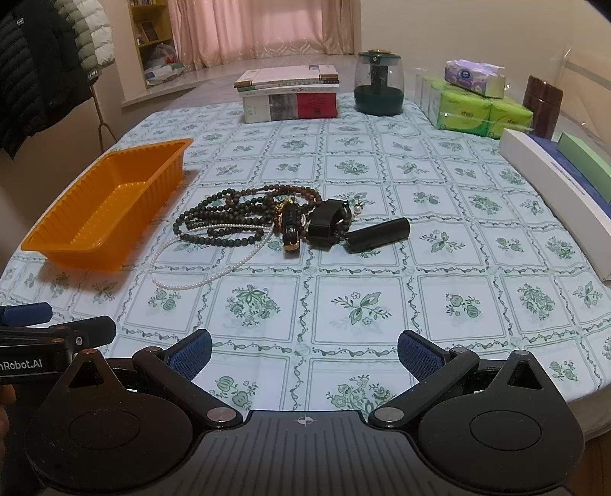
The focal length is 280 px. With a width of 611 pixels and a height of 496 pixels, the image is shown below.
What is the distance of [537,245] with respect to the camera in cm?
28.1

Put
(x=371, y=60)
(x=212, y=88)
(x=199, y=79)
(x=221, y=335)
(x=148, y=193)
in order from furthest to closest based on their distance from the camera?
1. (x=199, y=79)
2. (x=212, y=88)
3. (x=371, y=60)
4. (x=148, y=193)
5. (x=221, y=335)

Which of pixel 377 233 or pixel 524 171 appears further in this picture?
pixel 524 171

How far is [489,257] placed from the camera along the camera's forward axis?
0.901ft

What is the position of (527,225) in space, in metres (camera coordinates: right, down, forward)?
(0.312, -0.053, 0.307)

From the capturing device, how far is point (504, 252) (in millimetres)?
278

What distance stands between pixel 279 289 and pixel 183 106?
2.805 feet

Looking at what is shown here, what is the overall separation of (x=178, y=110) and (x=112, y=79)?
109.1cm

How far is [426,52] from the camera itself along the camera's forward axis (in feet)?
3.453

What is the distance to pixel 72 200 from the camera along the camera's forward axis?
1.151ft

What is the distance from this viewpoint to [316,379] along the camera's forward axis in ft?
0.692

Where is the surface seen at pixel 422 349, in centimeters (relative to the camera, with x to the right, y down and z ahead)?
(4.7, 3.4, 10.3)

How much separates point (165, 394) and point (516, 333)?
0.279m

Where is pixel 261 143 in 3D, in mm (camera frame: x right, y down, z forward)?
(-84, -233, 512)

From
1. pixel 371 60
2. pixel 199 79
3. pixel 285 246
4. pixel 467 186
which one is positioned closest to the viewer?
pixel 285 246

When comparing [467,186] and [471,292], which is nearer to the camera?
[471,292]

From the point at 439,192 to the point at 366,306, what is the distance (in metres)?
0.222

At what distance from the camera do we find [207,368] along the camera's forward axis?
222mm

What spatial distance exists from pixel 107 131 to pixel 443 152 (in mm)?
1848

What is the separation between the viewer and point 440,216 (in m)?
0.327

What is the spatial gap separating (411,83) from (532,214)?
0.803 m

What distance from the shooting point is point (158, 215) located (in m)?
0.374

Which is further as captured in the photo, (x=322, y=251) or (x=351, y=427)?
(x=322, y=251)
